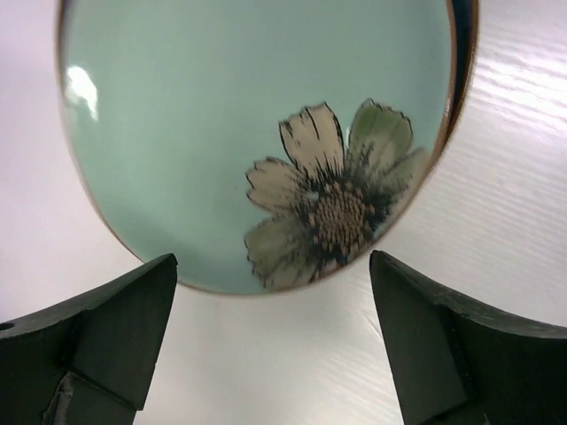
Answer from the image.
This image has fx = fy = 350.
Q: Which is the more distant of pixel 27,301 and pixel 40,365?
A: Pixel 27,301
Q: Find the pale mint plate. Give the pixel, then the depth in millimetres. Answer "absent" if you can't see it.
A: 221,134, 186 millimeters
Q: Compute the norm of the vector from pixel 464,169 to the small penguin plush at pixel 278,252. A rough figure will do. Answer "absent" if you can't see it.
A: absent
